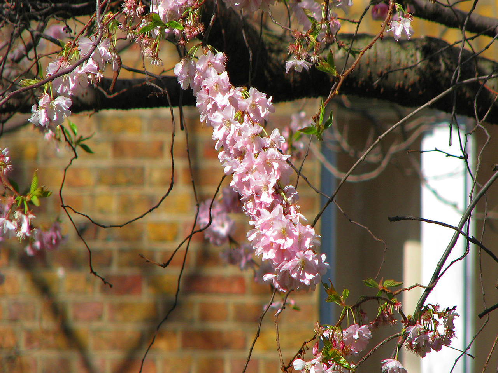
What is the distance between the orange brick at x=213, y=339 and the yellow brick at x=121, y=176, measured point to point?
1.8ft.

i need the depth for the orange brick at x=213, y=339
6.6ft.

